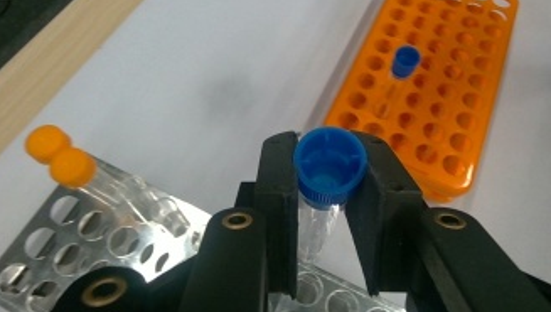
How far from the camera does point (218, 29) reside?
403 mm

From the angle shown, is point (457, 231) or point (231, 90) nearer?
point (457, 231)

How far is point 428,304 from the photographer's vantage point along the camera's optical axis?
68mm

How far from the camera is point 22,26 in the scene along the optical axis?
1.284 meters

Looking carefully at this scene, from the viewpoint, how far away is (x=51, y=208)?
246mm

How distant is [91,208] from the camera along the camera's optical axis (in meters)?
0.246

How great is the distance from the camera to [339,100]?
30.7 cm

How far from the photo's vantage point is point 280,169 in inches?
3.47

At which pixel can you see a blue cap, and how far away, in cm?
[331,159], 9.6 cm

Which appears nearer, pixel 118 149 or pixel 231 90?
pixel 118 149

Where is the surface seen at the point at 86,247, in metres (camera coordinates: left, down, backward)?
(0.118, 0.057, -0.235)

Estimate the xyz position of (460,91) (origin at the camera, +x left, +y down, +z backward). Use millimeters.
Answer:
(-161, -56, -309)

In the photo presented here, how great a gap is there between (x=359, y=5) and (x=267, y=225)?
39.9 cm

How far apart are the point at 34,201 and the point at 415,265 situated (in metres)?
0.346

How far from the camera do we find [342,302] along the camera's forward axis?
0.222 metres

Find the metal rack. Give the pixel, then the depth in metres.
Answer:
(39, 265), 0.231 metres

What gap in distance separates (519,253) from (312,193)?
0.971 feet

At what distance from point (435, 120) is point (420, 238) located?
10.02 inches
